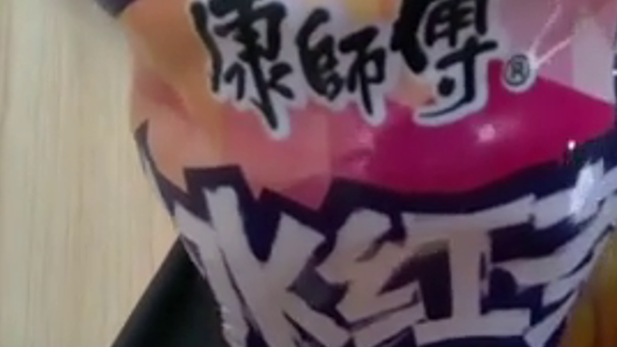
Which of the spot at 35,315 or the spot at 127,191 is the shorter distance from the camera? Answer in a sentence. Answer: Of the spot at 127,191 and the spot at 35,315, the one nearer the lens is the spot at 35,315.
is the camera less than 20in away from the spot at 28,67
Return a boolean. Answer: true
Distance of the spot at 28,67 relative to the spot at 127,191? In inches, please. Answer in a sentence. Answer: The spot at 28,67 lies at a distance from the spot at 127,191 of about 2.0in.
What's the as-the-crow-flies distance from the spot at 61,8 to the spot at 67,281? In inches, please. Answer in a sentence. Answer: Between the spot at 61,8 and the spot at 67,281, the distance is 3.2in.
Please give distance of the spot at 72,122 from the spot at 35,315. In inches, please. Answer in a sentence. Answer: The 3D distance between the spot at 72,122 and the spot at 35,315 comes to 2.3in.
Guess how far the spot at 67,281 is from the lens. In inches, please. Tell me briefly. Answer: The spot at 67,281 sits 7.8in from the camera.
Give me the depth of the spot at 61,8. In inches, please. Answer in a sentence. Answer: In camera coordinates, the spot at 61,8 has a depth of 8.9in.
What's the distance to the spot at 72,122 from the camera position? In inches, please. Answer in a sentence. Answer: The spot at 72,122 has a depth from the camera of 8.6in.
